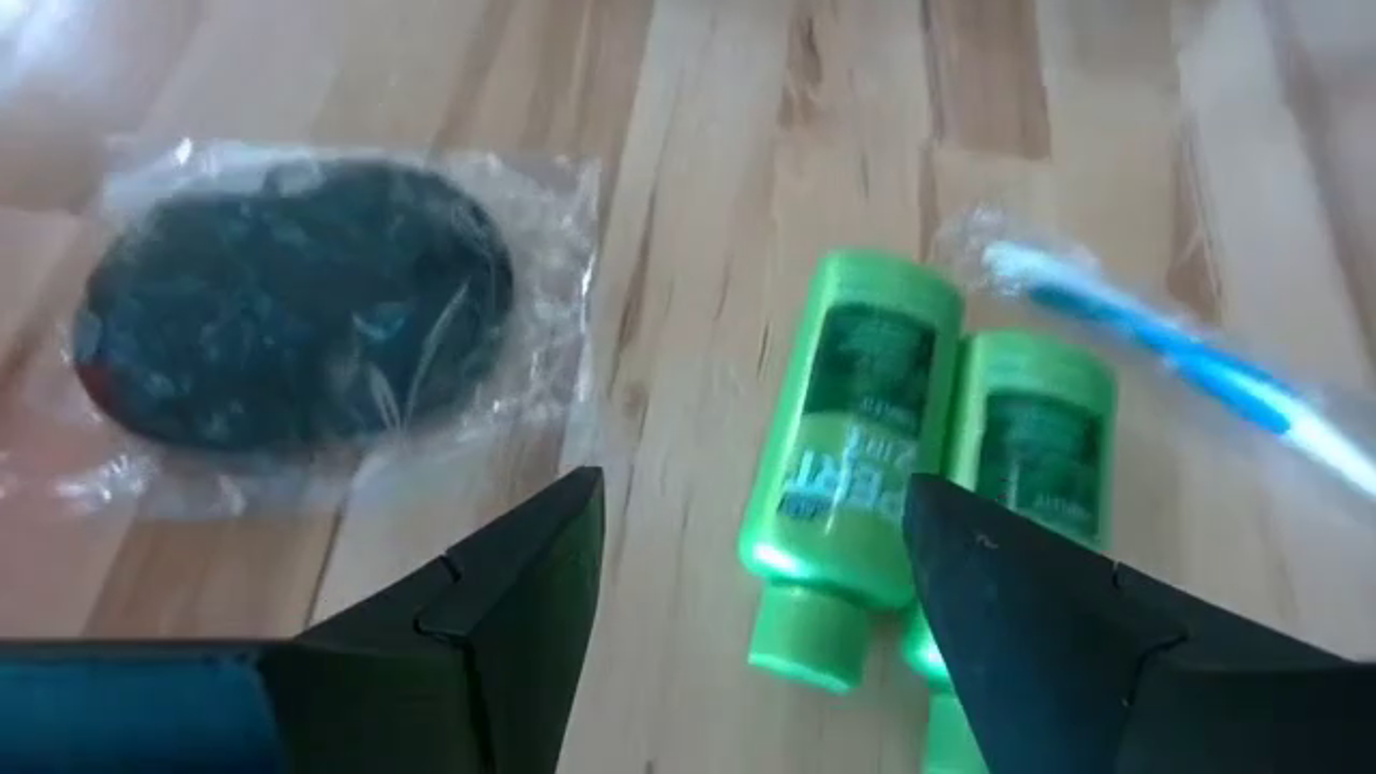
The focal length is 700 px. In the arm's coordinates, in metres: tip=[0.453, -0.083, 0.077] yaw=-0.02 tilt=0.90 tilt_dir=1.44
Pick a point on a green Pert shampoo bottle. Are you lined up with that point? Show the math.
Green Pert shampoo bottle: pixel (856, 431)
Where the gripper would land if lowered vertically: (705, 602)
Offset right in the picture: about 0.029 m
Offset up in the picture: about 0.031 m
Picture right, in the arm's axes = (cos(yaw), sin(yaw)) = (cos(-0.02), sin(-0.02)) = (1.000, -0.020)
Picture up, in the arm's axes = (-sin(yaw), cos(yaw)) = (0.020, 1.000)
Move = offset right * picture right + offset up * picture up = 0.029 * (1.000, -0.020) + 0.031 * (0.020, 1.000) = (0.030, 0.030) m
New position = tip + move = (0.453, -0.083) + (0.030, 0.030) = (0.483, -0.053) m
Distance to move = sqrt(0.030^2 + 0.030^2) = 0.042 m
Lined up (within 0.02 m)? 0.042 >= 0.02, so no
